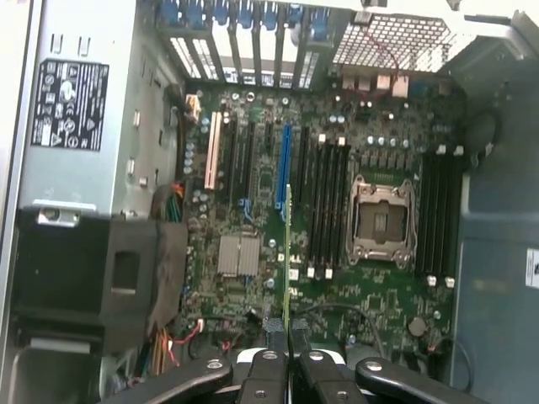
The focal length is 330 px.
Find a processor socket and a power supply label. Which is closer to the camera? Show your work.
Processor socket: pixel (381, 233), depth ≈ 37.5 cm
Power supply label: pixel (72, 87), depth ≈ 23.6 cm
Comparison: 23.6 < 37.5
Closer to the camera: power supply label
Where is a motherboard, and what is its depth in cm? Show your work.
Position in the image: (350, 151)
Endpoints: (184, 201), (447, 217)
Apparent span = √((447 − 184)² + (217 − 201)²) = 263 px
Real span ≈ 29.8 cm
Depth = focal length × real span / apparent span = 330 × 29.8 / 263 = 37.4 cm
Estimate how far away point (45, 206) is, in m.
0.232
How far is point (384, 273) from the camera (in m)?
0.376
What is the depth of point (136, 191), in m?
0.276
